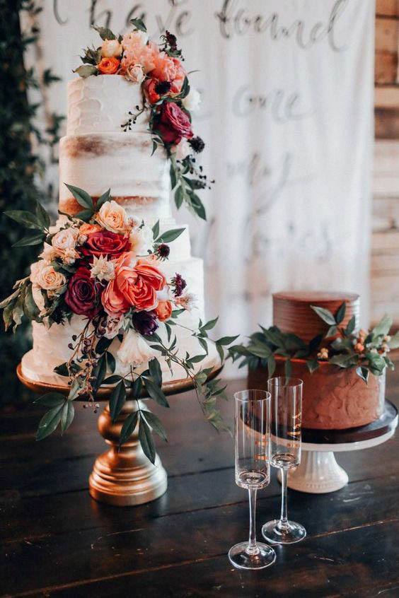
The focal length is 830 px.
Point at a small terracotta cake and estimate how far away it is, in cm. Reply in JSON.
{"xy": [328, 380], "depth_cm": 121.4}
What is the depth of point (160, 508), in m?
1.203
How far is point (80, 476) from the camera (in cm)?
129.9
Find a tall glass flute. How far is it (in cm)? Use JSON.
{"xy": [252, 471], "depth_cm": 105.0}
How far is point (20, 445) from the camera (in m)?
1.410
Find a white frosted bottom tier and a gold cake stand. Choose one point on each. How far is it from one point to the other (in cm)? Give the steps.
White frosted bottom tier: pixel (63, 334), depth ≈ 121.0 cm
Gold cake stand: pixel (124, 459), depth ≈ 125.3 cm
Difference across the image ≈ 20.8 cm
Depth difference = 125.3 - 121.0 = 4.3 cm
Straight-line distance = √(difference across the image² + depth difference²) = √(20.8² + 4.3²) = 21.2 cm
